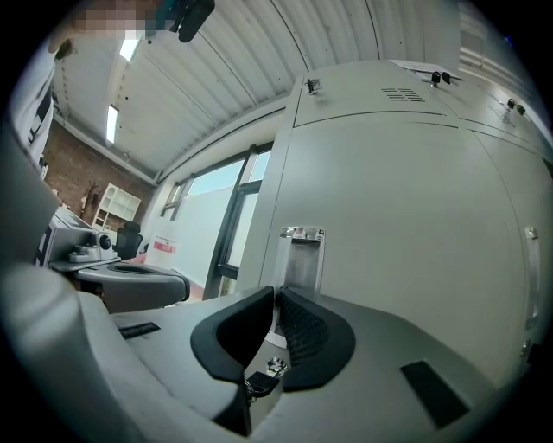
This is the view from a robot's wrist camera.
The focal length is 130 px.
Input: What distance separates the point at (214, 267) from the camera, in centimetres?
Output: Approximately 106.8 cm
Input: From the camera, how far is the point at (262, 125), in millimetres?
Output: Approximately 1284 mm
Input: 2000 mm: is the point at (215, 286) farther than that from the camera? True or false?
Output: False
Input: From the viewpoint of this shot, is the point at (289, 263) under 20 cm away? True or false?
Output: True
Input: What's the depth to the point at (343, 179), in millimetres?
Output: Approximately 116 mm
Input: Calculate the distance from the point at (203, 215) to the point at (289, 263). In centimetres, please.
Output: Approximately 177.2 cm
